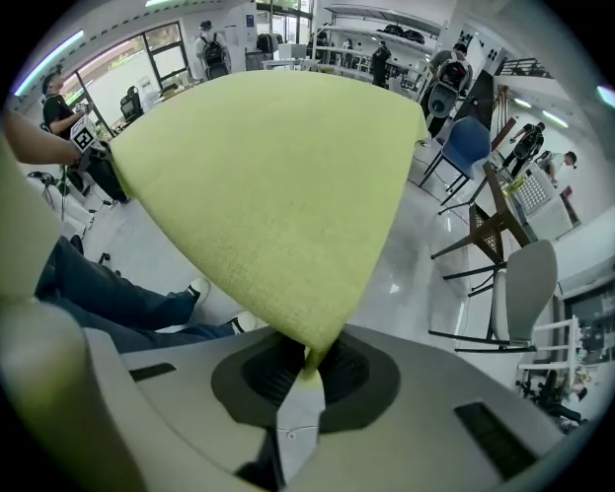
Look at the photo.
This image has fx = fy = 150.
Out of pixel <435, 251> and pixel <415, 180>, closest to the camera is pixel <435, 251>.
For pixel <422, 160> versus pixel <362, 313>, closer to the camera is pixel <362, 313>.
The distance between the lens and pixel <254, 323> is 31 inches.
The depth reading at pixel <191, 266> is 36 inches.
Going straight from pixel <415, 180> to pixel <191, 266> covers 89 inches.
